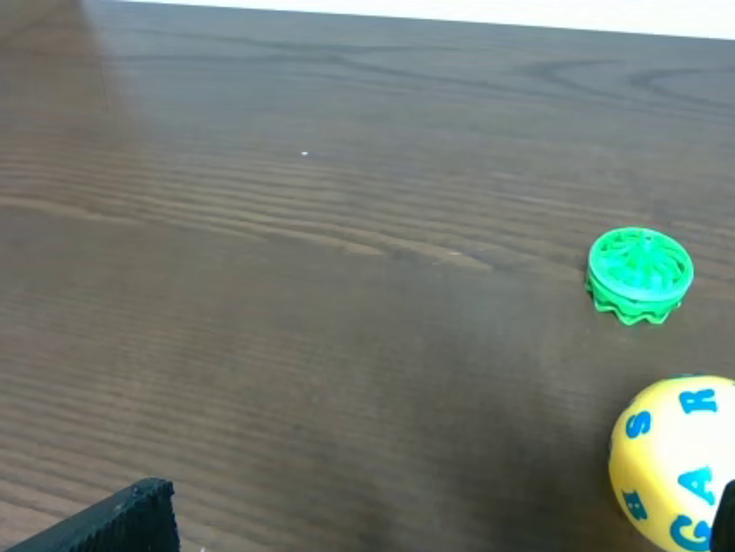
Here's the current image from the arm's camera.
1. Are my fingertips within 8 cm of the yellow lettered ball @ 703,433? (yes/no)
no
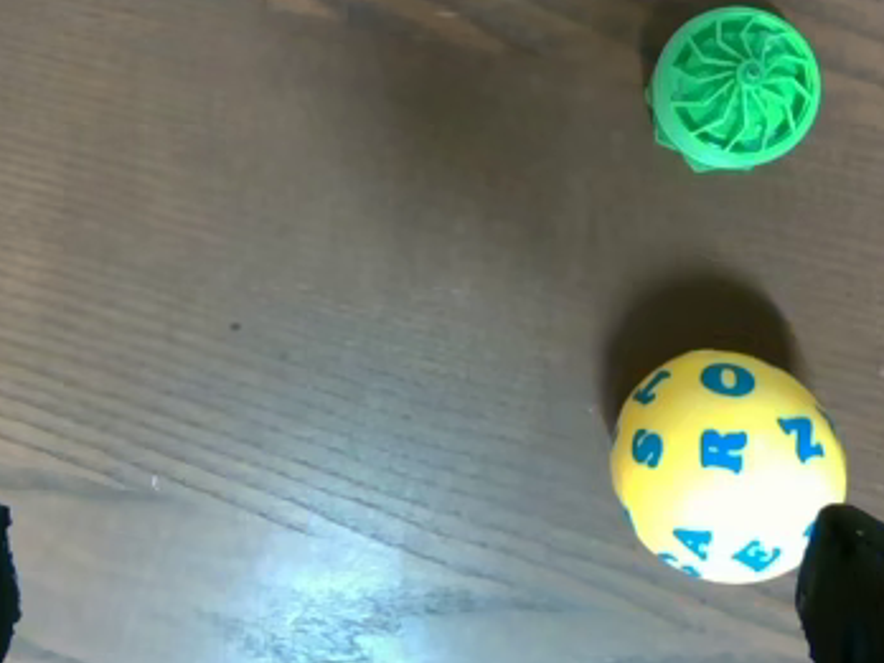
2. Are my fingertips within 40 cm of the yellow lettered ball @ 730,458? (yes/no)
yes
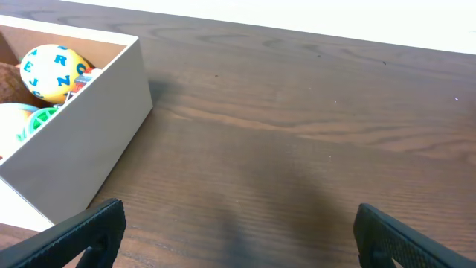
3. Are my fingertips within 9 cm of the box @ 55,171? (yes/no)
no
